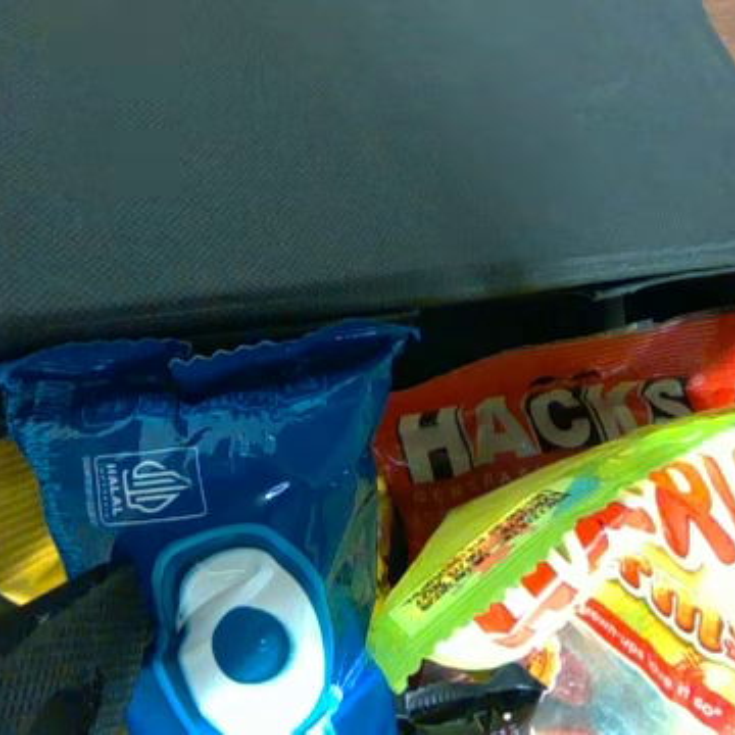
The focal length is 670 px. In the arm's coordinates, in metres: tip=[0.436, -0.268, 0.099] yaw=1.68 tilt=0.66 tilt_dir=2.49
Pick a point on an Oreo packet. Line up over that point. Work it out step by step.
Oreo packet: pixel (229, 552)
Where the gripper would land: (405, 580)
Error right in the picture ≈ -0.028 m
Error up in the picture ≈ 0.008 m
Picture right, in the arm's axes = (cos(yaw), sin(yaw)) = (cos(1.68), sin(1.68)) = (-0.109, 0.994)
Picture up, in the arm's axes = (-sin(yaw), cos(yaw)) = (-0.994, -0.109)
Move = error right × picture right + error up × picture up = -0.028 × (-0.109, 0.994) + 0.008 × (-0.994, -0.109) = (-0.005, -0.029) m
New position = tip + move = (0.436, -0.268) + (-0.005, -0.029) = (0.431, -0.297) m
Length of the move = √((-0.005)² + (-0.029)²) = 0.029 m
Lined up before moving (within 0.02 m)? 0.029 ≥ 0.02, so no
